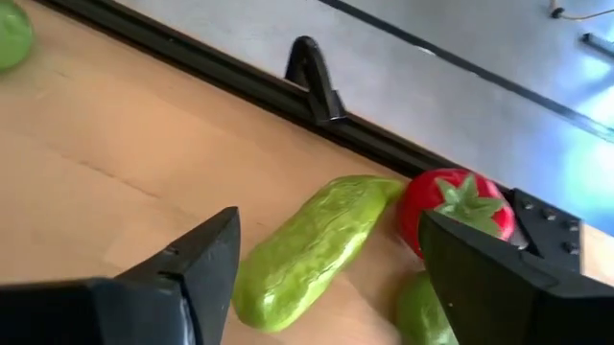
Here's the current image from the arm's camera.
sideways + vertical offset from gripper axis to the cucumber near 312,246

You'd go 0.7 centimetres to the left and 5.2 centimetres down.

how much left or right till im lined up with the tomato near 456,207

Approximately 8.4 centimetres to the right.

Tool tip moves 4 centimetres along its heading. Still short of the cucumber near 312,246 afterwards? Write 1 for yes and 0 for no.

1

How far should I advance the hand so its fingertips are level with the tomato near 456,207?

8.1 centimetres or so.

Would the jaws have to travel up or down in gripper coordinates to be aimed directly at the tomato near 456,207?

To aim directly at the tomato near 456,207, the end effector must shift, in its own frame, down.

